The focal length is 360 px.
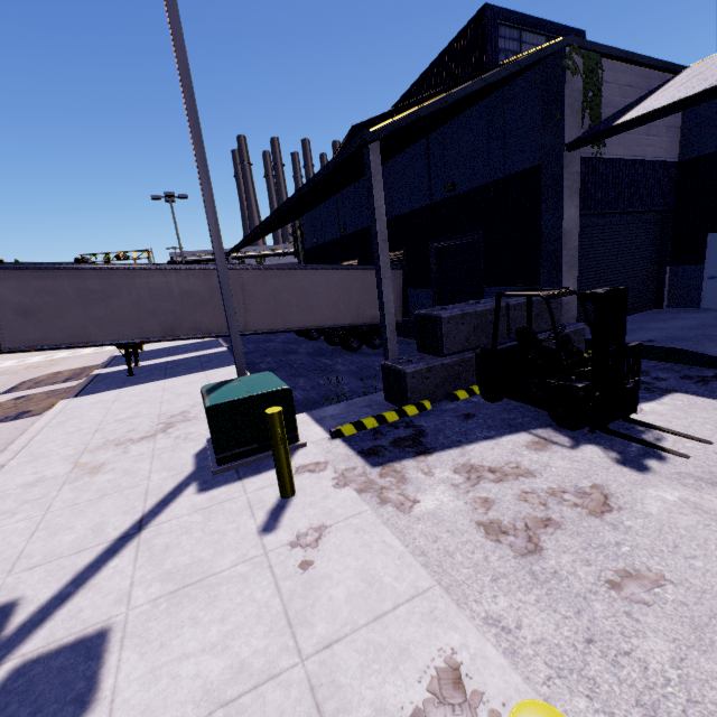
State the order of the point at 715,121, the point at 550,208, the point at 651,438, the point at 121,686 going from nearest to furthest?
the point at 121,686
the point at 651,438
the point at 550,208
the point at 715,121

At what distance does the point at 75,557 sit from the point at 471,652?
4.21 metres

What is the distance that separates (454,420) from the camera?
6.72 metres

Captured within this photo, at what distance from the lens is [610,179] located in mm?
10828

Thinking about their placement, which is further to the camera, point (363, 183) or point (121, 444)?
point (363, 183)

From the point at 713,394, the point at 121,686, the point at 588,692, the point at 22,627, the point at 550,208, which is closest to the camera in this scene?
the point at 588,692

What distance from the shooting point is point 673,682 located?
7.78ft

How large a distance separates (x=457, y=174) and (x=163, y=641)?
48.4 ft

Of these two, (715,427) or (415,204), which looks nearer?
(715,427)

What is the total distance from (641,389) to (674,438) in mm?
2229

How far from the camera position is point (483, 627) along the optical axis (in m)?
2.87

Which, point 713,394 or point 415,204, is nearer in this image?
point 713,394

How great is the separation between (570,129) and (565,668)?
11.6m

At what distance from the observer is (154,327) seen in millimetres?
13250

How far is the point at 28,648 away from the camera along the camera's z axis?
298 centimetres

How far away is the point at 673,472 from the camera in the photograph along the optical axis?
14.8ft

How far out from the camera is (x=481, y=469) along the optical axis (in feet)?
16.5

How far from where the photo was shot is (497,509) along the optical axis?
4.21m

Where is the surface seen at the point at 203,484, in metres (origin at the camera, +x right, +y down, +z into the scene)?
(-2.26, 1.83, 5.21)

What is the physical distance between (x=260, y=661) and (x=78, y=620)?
184 cm

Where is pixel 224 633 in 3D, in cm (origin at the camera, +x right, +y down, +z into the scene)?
(-109, 223, 291)

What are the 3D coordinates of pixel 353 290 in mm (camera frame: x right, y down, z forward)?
(-233, -3128, 16547)

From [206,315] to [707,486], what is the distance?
14339 millimetres
